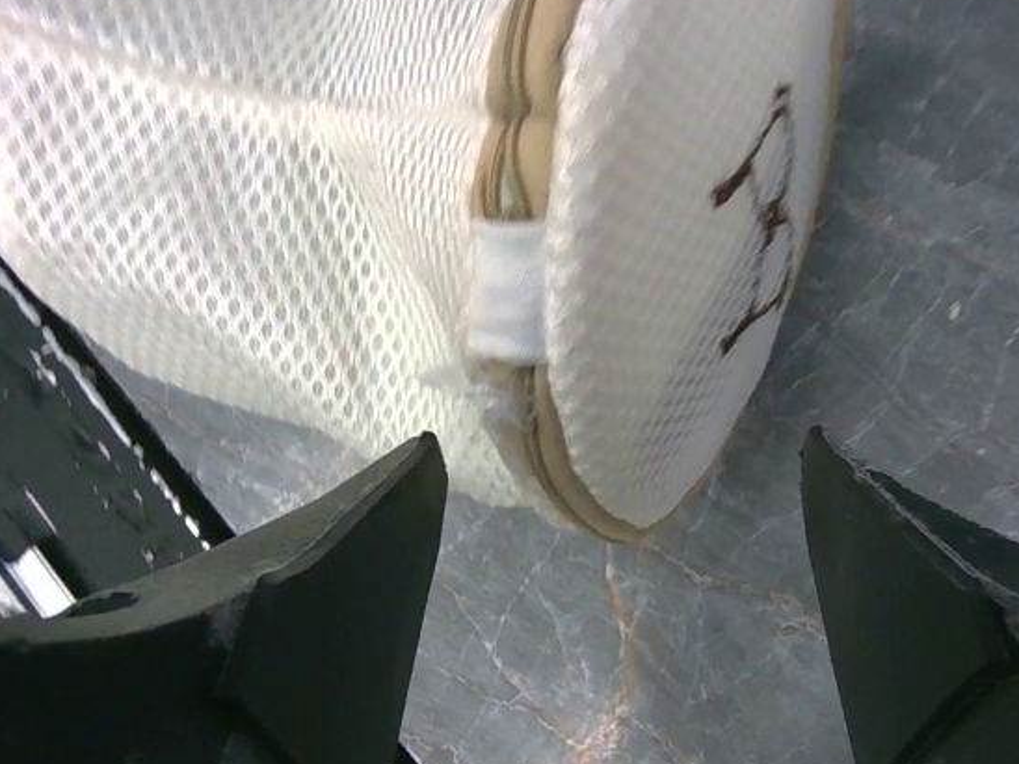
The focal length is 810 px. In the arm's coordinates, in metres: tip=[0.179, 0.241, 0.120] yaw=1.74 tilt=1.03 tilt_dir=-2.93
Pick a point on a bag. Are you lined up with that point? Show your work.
Bag: pixel (395, 168)
Where the gripper would land if lowered vertically: (628, 454)
Error right in the image: about -0.046 m
Error up in the image: about 0.057 m
Image right, in the arm's axes = (cos(yaw), sin(yaw)) = (cos(1.74), sin(1.74)) = (-0.168, 0.986)
Image up, in the arm's axes = (-sin(yaw), cos(yaw)) = (-0.986, -0.168)
Move = error right * image right + error up * image up = -0.046 * (-0.168, 0.986) + 0.057 * (-0.986, -0.168) = (-0.048, -0.055) m
Goal = tip + move = (0.179, 0.241) + (-0.048, -0.055) = (0.131, 0.186) m
Distance to move = sqrt((-0.048)^2 + (-0.055)^2) = 0.073 m
Lined up (within 0.02 m)? 0.073 >= 0.02, so no
